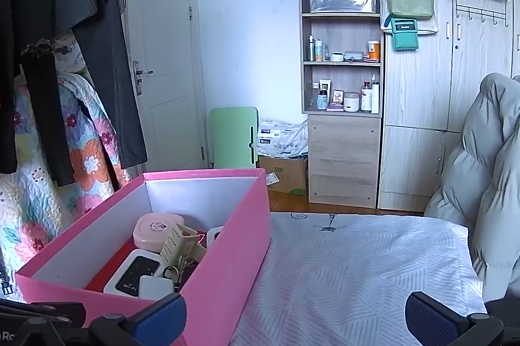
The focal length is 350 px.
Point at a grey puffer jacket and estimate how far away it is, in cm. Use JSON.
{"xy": [503, 179], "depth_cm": 70.5}
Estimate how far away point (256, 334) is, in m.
0.329
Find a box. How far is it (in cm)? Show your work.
Pixel: (289, 170)
Opposite edges: (282, 192), (283, 158)
Size in pixels = sqrt((283 - 282)^2 + (192 - 158)^2) = 34 px
Actual size: about 24.0 cm
Depth = focal length * actual size / size in pixels = 350 * 24.0 / 34 = 247.1 cm
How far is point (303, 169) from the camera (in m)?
2.274
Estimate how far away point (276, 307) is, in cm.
36.6
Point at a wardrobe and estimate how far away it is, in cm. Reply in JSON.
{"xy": [485, 34], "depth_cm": 147.9}
